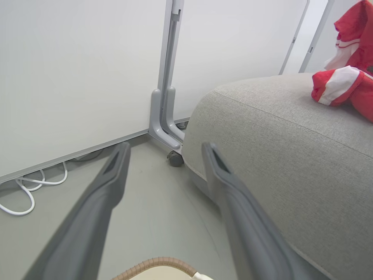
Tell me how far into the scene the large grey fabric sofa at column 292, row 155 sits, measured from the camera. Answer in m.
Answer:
Approx. 0.34 m
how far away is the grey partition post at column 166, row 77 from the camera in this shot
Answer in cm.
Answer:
Approx. 70 cm
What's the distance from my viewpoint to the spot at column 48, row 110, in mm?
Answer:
Approx. 450 mm
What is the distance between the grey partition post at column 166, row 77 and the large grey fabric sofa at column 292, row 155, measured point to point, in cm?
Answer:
Approx. 52 cm
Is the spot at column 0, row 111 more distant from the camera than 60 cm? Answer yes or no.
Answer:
No
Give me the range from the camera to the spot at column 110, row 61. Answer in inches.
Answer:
Approx. 20 in
